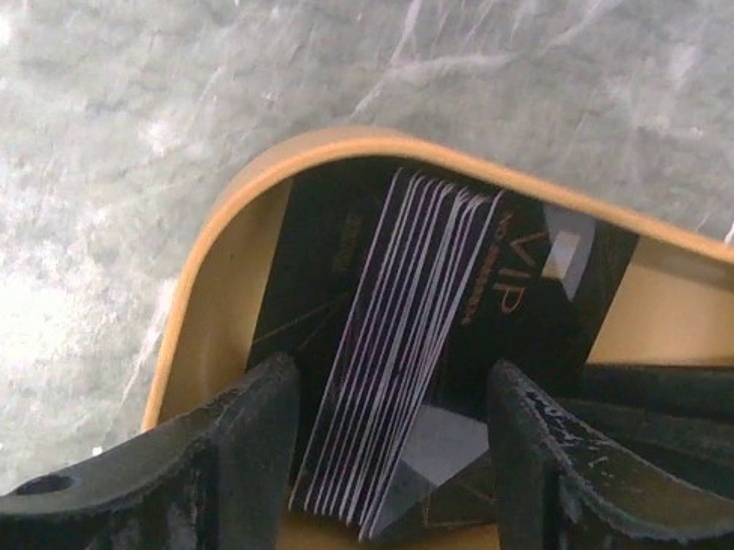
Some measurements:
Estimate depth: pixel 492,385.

131 mm

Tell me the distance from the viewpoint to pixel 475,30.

154 mm

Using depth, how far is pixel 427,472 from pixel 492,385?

38 mm

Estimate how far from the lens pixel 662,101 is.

167 mm

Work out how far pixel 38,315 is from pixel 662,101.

165 mm

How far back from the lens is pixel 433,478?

158 mm

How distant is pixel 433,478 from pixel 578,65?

109 mm

